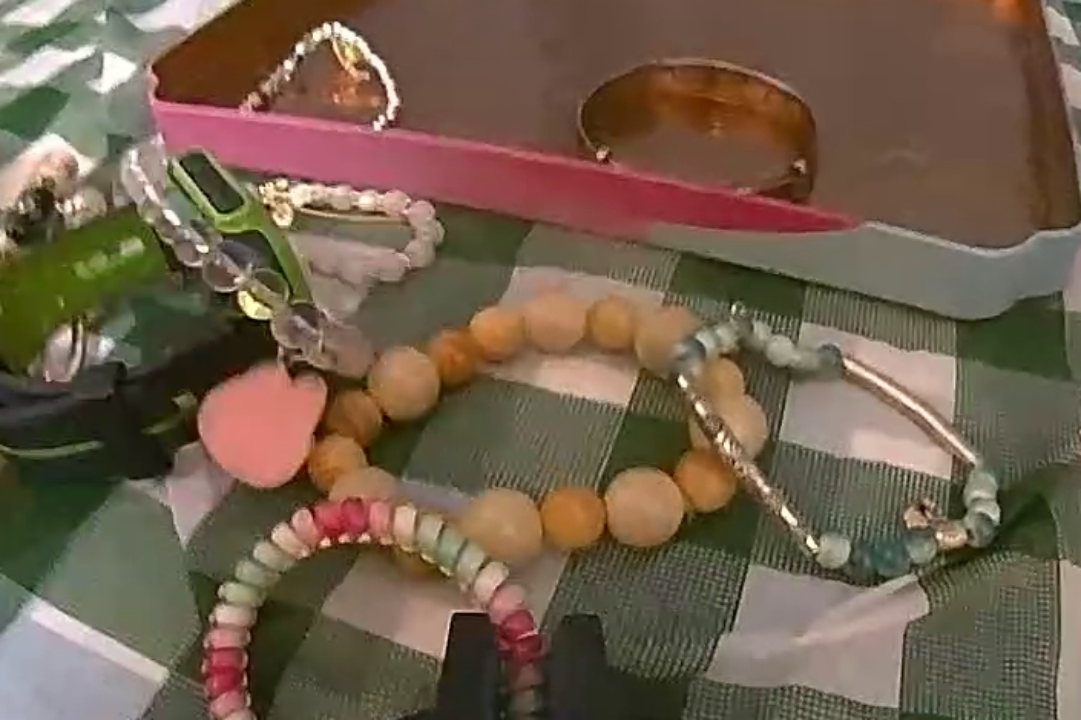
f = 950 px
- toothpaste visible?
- Nope
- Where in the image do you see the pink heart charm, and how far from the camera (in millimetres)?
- (259, 426), 150 mm
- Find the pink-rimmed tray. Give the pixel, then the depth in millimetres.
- (474, 166), 204 mm
